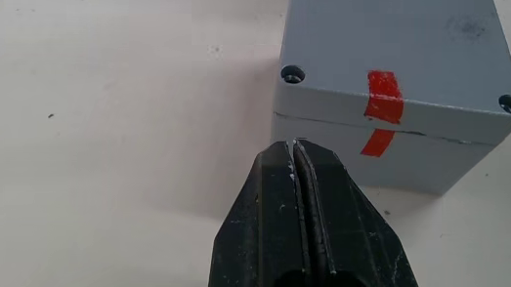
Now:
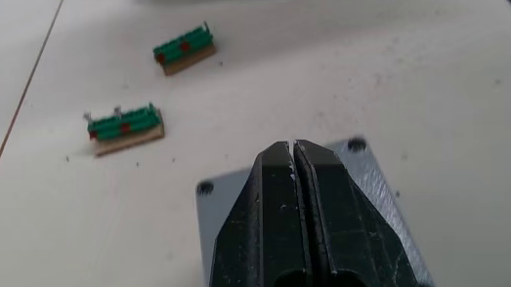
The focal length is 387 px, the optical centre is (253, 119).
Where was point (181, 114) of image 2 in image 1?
out of view
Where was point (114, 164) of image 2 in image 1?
out of view
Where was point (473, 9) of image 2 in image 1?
out of view
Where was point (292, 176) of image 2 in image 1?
on the gripper
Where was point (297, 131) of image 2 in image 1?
out of view
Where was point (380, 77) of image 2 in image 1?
out of view
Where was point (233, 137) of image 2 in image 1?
out of view
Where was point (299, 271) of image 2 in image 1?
on the gripper
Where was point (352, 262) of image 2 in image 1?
on the gripper
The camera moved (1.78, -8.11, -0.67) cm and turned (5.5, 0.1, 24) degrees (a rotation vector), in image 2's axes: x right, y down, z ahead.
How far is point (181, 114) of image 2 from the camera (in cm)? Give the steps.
Same point in image 1: out of view, so can't triangulate
Estimated depth ≈ 26.9 cm
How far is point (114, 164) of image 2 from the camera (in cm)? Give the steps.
Same point in image 1: out of view, so can't triangulate
Estimated depth ≈ 25.4 cm
